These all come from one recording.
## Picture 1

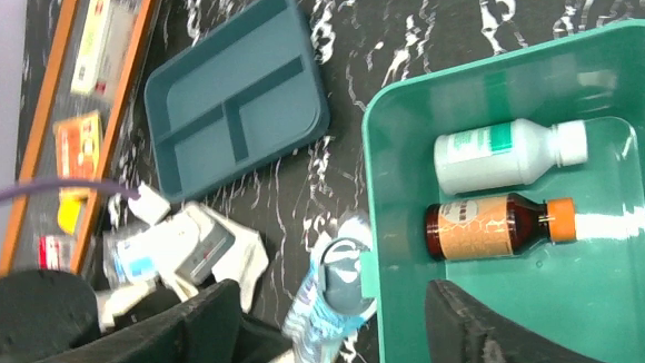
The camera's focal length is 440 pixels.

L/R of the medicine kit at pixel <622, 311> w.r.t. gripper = right
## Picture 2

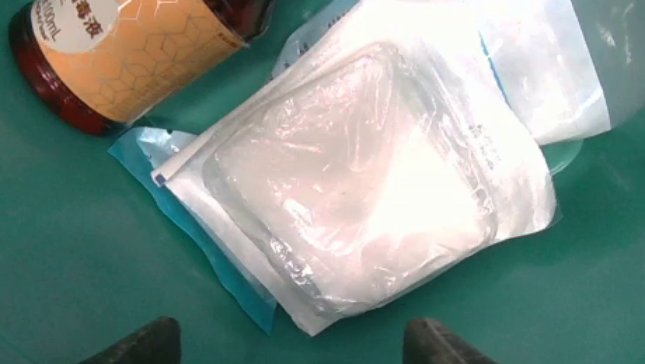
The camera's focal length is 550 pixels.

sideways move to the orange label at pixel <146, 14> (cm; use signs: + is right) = -3.7
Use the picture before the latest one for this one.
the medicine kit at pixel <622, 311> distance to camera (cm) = 29.5
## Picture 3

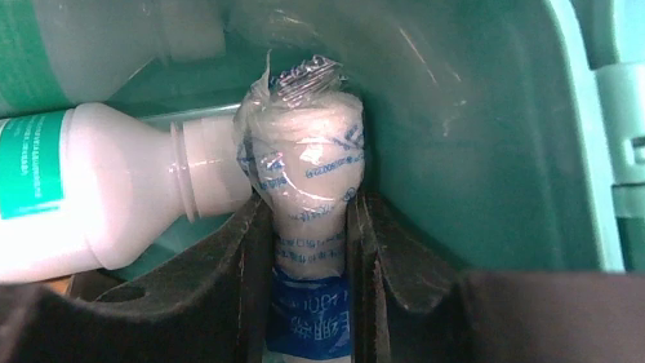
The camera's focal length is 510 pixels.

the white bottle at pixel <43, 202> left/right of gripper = left
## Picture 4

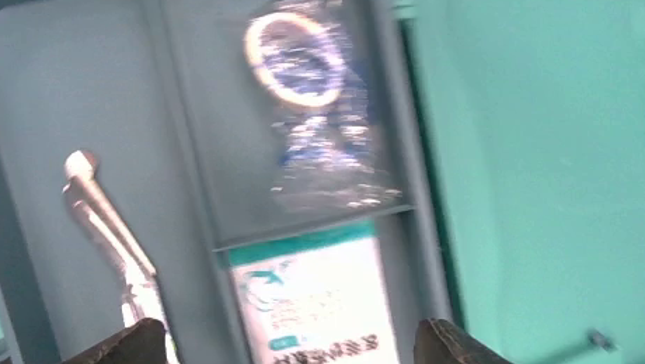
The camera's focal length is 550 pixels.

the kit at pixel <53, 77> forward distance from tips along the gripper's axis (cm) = 10.1
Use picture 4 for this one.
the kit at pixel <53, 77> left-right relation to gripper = left
